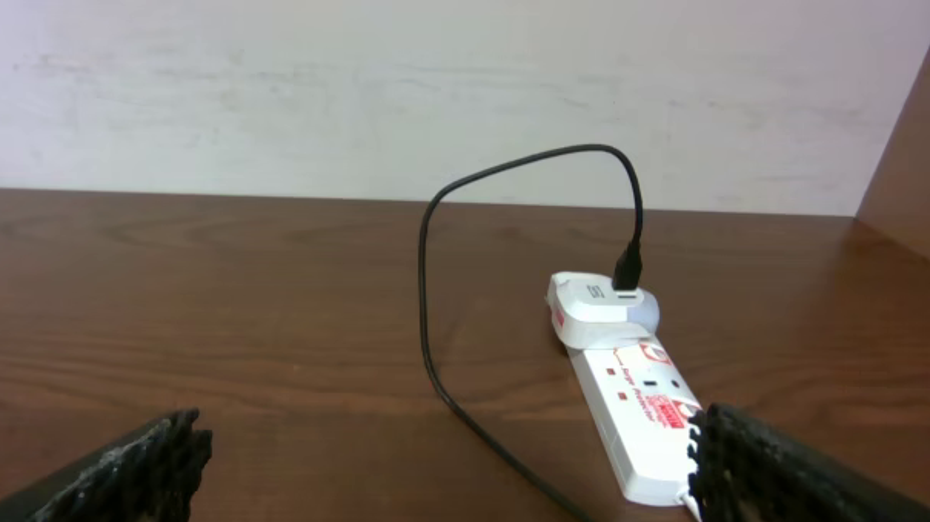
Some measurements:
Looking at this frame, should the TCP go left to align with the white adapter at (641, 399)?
no
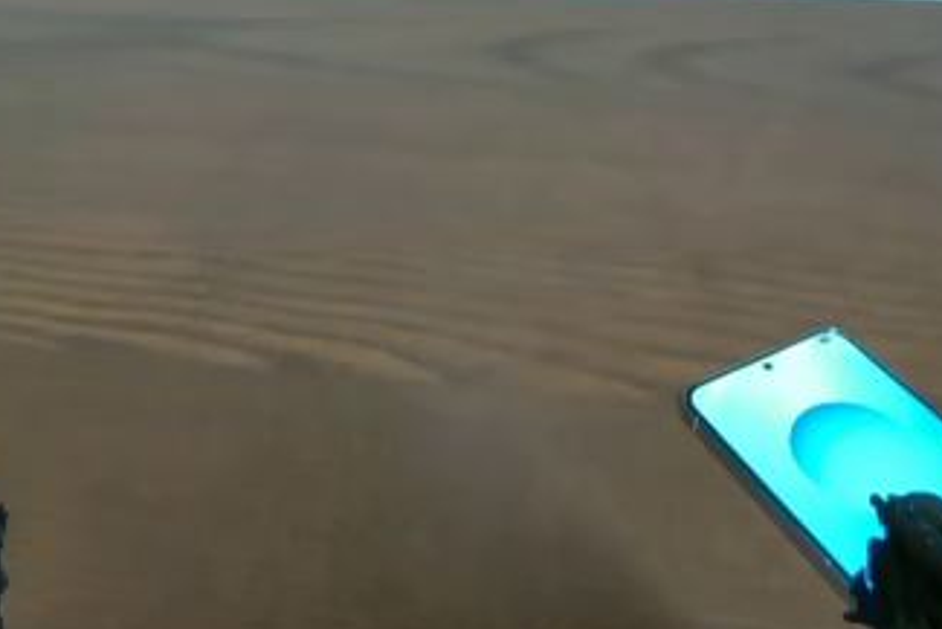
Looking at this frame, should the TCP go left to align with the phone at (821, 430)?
no
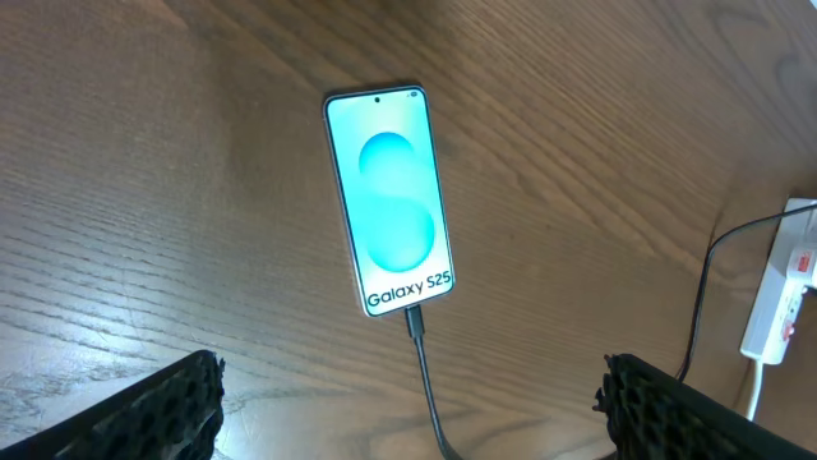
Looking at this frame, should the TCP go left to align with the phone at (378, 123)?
yes
